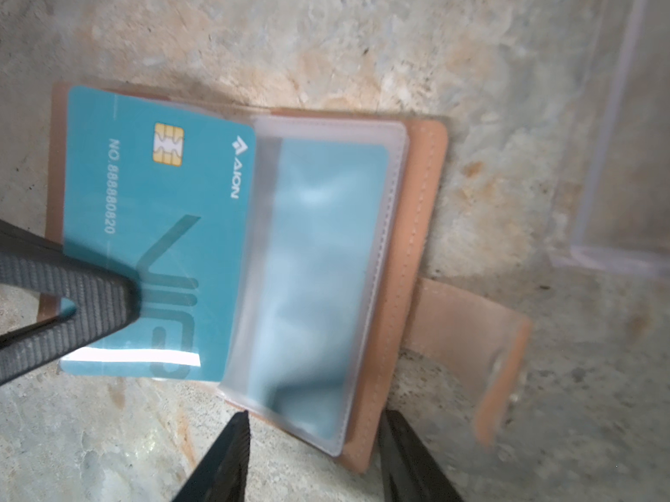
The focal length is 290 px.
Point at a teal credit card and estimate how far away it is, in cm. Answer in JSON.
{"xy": [160, 162], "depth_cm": 9.3}
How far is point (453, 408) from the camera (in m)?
0.092
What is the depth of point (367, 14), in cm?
9.4
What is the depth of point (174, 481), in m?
0.134
